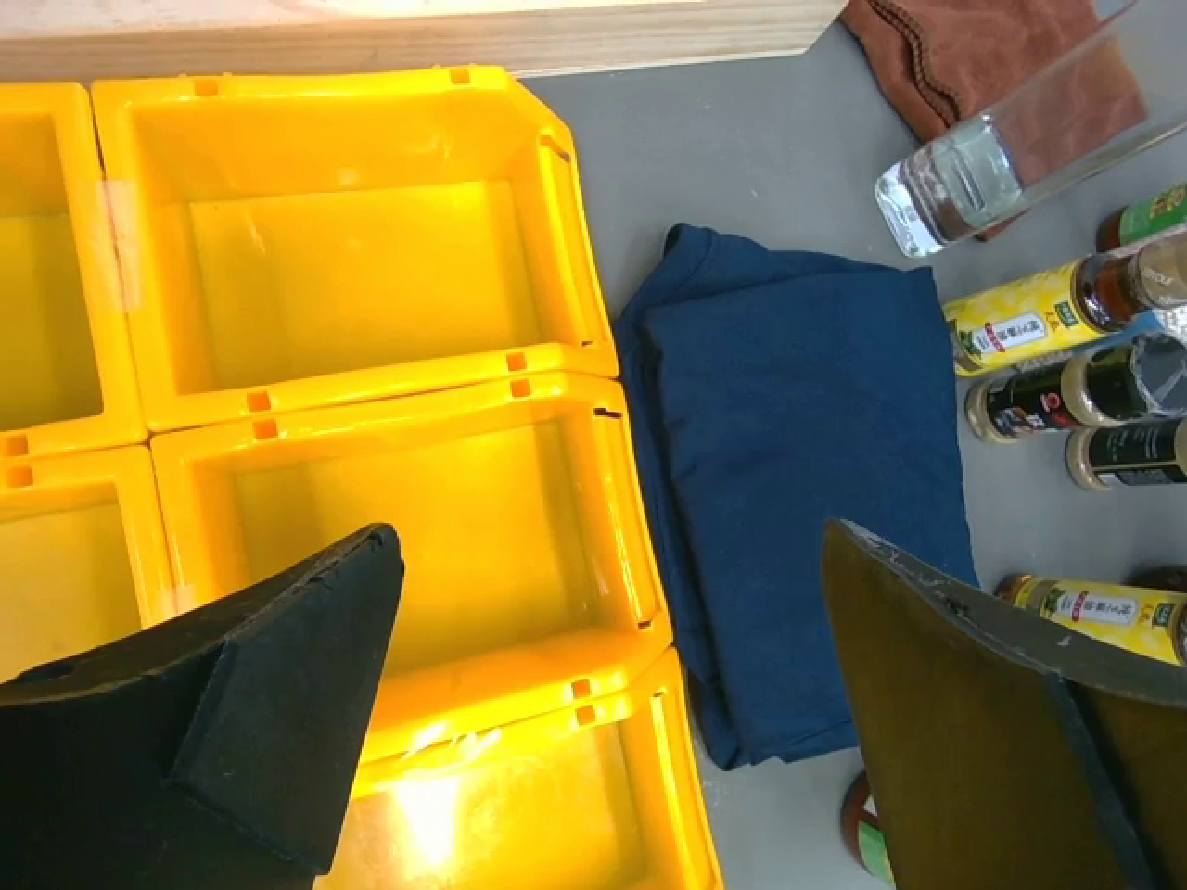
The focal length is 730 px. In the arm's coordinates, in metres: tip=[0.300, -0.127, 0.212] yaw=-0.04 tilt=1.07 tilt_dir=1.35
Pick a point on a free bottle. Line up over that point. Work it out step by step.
Free bottle: pixel (1065, 306)
Going straight down, the gripper lands at: (482, 555)
Gap right in the image ≈ 0.250 m
Gap up in the image ≈ 0.113 m
Image right, in the arm's axes = (cos(yaw), sin(yaw)) = (cos(-0.04), sin(-0.04)) = (0.999, -0.040)
Image up, in the arm's axes = (-sin(yaw), cos(yaw)) = (0.040, 0.999)
Move = gap right × image right + gap up × image up = 0.250 × (0.999, -0.040) + 0.113 × (0.040, 0.999) = (0.254, 0.103) m
Goal = tip + move = (0.300, -0.127) + (0.254, 0.103) = (0.554, -0.024) m
Distance to move = √(0.254² + 0.103²) = 0.274 m
Already lined up (within 0.02 m)? 0.274 ≥ 0.02, so no
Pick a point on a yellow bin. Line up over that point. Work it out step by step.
Yellow bin: pixel (353, 236)
Going straight down, the gripper lands at: (482, 555)
Gap right in the image ≈ -0.065 m
Gap up in the image ≈ 0.143 m
Image right, in the arm's axes = (cos(yaw), sin(yaw)) = (cos(-0.04), sin(-0.04)) = (0.999, -0.040)
Image up, in the arm's axes = (-sin(yaw), cos(yaw)) = (0.040, 0.999)
Move = gap right × image right + gap up × image up = -0.065 × (0.999, -0.040) + 0.143 × (0.040, 0.999) = (-0.059, 0.145) m
Goal = tip + move = (0.300, -0.127) + (-0.059, 0.145) = (0.241, 0.018) m
Distance to move = √((-0.059)² + 0.145²) = 0.157 m
Already lined up (within 0.02 m)? 0.157 ≥ 0.02, so no
